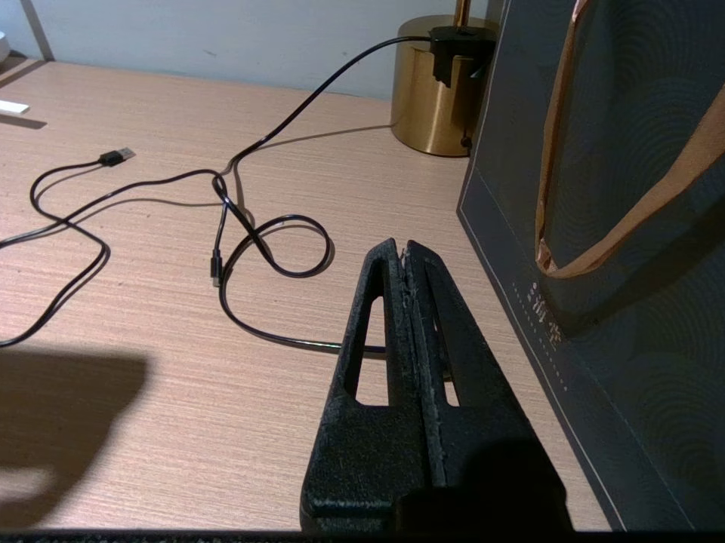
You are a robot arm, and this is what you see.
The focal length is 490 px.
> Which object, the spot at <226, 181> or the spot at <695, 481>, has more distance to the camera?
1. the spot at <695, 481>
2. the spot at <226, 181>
2
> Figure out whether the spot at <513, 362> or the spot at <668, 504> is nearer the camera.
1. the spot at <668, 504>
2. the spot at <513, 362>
1
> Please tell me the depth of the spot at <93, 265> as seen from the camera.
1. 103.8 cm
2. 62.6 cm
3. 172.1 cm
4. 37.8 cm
4
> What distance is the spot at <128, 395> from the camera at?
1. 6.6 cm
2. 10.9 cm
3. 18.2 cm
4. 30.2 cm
4
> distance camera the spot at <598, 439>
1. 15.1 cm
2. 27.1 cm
2
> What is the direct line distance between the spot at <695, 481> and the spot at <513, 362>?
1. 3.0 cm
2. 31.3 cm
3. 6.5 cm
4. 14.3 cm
4
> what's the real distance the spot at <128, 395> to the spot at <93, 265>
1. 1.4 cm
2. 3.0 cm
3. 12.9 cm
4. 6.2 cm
3
